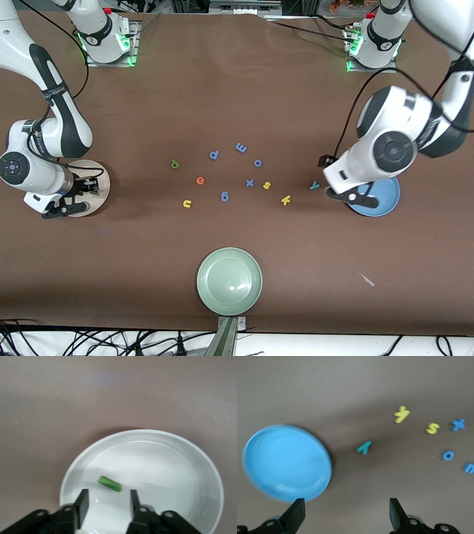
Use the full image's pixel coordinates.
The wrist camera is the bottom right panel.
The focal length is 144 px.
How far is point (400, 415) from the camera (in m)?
0.31
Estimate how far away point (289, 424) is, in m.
0.32
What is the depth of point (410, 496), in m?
0.39
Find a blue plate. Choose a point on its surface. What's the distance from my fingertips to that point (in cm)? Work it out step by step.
Where the fingertips would meet: at (347, 500), depth ≈ 16.4 cm
Blue plate: at (285, 461), depth ≈ 34.5 cm
Forward = object depth − fingertip depth = 34.5 − 16.4 = 18.1 cm
Right of the fingertips ≈ -16.1 cm
Down from the fingertips ≈ -2.6 cm
Total distance = √(forward² + right² + down²) = √(18.1² + (-16.1)² + (-2.6)²) = 24.4 cm
